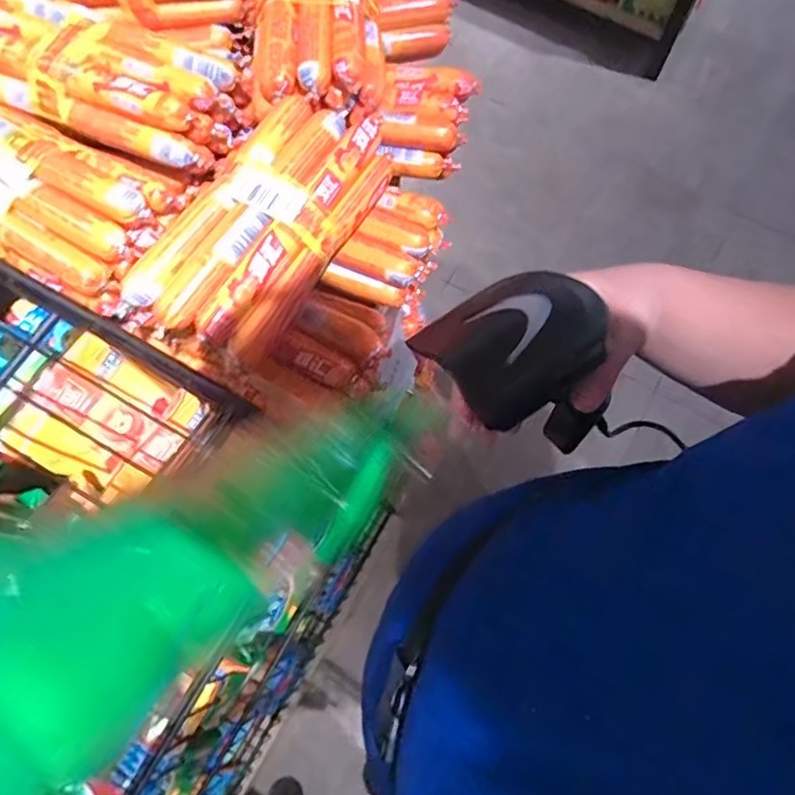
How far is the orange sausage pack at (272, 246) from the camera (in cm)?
32.7
